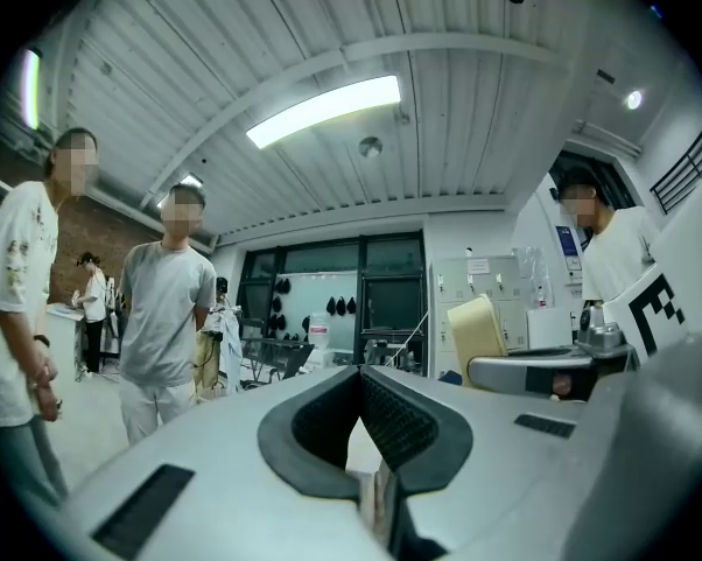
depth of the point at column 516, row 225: 218 centimetres
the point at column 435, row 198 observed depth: 261 centimetres
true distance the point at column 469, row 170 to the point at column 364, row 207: 180 centimetres
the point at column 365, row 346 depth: 286 centimetres
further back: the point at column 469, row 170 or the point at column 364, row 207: the point at column 364, row 207
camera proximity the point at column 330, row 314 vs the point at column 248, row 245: the point at column 330, row 314
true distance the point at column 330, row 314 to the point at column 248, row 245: 280 centimetres
